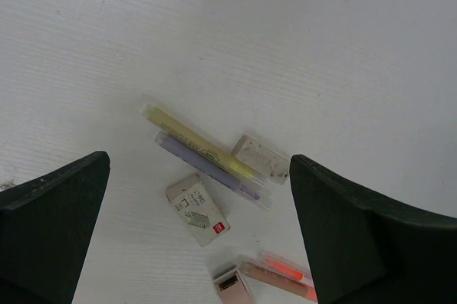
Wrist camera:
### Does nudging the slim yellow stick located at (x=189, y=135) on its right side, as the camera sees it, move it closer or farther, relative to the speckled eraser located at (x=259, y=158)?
Farther.

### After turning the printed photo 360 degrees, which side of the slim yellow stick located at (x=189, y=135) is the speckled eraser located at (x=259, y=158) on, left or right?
Right.

